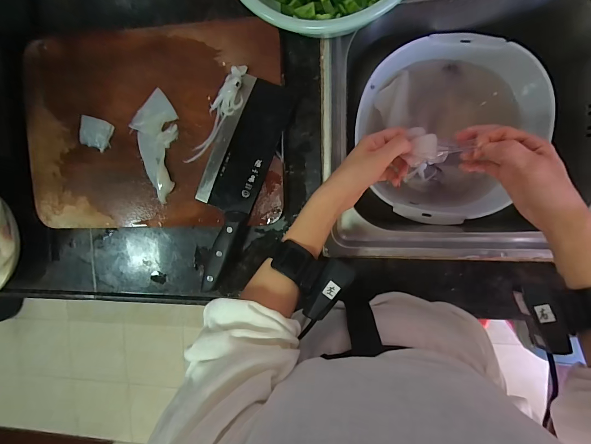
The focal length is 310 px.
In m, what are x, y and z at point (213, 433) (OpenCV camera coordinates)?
(-0.056, 0.144, 0.209)

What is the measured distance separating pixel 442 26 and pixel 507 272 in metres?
0.39

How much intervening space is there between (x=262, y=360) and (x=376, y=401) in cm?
9.8

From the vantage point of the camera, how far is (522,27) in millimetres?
461

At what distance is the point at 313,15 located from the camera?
15.17 inches

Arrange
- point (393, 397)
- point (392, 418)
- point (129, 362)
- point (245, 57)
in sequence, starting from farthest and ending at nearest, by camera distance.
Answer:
point (129, 362), point (245, 57), point (393, 397), point (392, 418)

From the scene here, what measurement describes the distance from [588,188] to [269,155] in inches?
17.35

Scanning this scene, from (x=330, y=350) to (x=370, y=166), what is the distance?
210 mm

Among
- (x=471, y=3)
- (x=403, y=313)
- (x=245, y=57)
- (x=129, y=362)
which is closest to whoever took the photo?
(x=403, y=313)

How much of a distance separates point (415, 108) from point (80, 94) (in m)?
0.54

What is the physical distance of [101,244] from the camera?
19.47 inches

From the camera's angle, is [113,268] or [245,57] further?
[113,268]

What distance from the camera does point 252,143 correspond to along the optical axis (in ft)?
1.35

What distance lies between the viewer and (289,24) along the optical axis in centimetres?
35.5

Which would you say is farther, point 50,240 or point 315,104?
point 50,240

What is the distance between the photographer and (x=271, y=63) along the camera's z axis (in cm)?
40.8

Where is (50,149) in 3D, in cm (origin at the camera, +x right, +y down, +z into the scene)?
(-36.1, -10.7, 45.5)

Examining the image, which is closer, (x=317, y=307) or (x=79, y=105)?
(x=317, y=307)

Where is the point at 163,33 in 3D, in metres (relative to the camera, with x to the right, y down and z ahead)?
(-0.183, -0.260, 0.426)

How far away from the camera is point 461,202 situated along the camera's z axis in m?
0.57

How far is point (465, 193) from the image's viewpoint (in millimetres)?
553

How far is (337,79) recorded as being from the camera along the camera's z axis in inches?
17.46

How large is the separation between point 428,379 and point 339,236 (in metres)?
0.23
